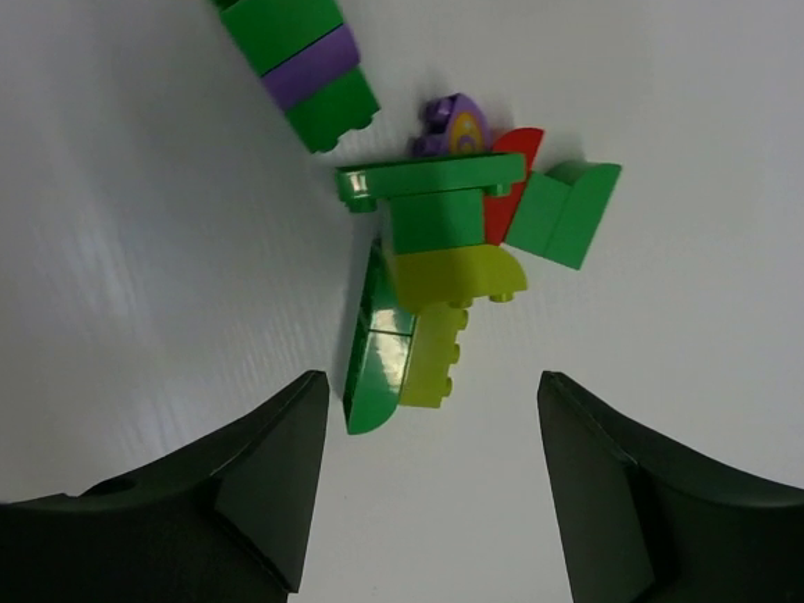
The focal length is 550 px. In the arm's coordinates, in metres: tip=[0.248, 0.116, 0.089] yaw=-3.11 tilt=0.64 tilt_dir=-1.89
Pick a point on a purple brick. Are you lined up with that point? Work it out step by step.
Purple brick: at (328, 57)
Where the gripper would land if lowered straight down: (385, 314)
Error right in the image: about -0.020 m
Error up in the image: about 0.092 m
Image right, in the arm's axes = (cos(yaw), sin(yaw)) = (cos(-3.11), sin(-3.11)) = (-1.000, -0.032)
Image up, in the arm's axes = (-sin(yaw), cos(yaw)) = (0.032, -1.000)
Move = error right * image right + error up * image up = -0.020 * (-1.000, -0.032) + 0.092 * (0.032, -1.000) = (0.023, -0.091) m
Goal = tip + move = (0.248, 0.116) + (0.023, -0.091) = (0.271, 0.025) m
Distance to move = sqrt(0.023^2 + (-0.091)^2) = 0.094 m
Lined up (within 0.02 m)? 0.094 >= 0.02, so no
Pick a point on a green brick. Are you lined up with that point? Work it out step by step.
Green brick: at (433, 221)
Where the gripper would land if lowered straight down: (385, 314)
Error right in the image: about 0.012 m
Error up in the image: about 0.041 m
Image right, in the arm's axes = (cos(yaw), sin(yaw)) = (cos(-3.11), sin(-3.11)) = (-1.000, -0.032)
Image up, in the arm's axes = (-sin(yaw), cos(yaw)) = (0.032, -1.000)
Move = error right * image right + error up * image up = 0.012 * (-1.000, -0.032) + 0.041 * (0.032, -1.000) = (-0.011, -0.041) m
Goal = tip + move = (0.248, 0.116) + (-0.011, -0.041) = (0.237, 0.075) m
Distance to move = sqrt((-0.011)^2 + (-0.041)^2) = 0.042 m
Lined up (within 0.02 m)? 0.042 >= 0.02, so no
